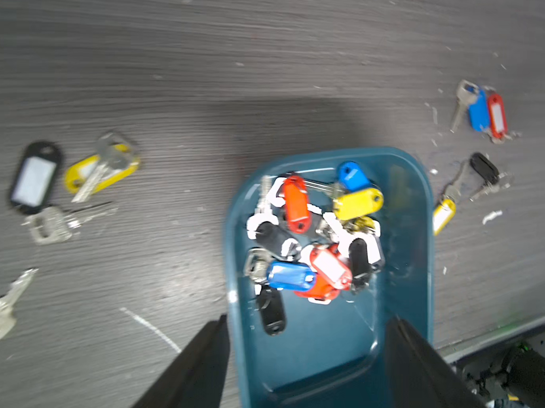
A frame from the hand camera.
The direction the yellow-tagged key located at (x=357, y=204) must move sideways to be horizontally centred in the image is left.
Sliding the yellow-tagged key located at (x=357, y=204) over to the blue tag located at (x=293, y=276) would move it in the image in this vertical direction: down.
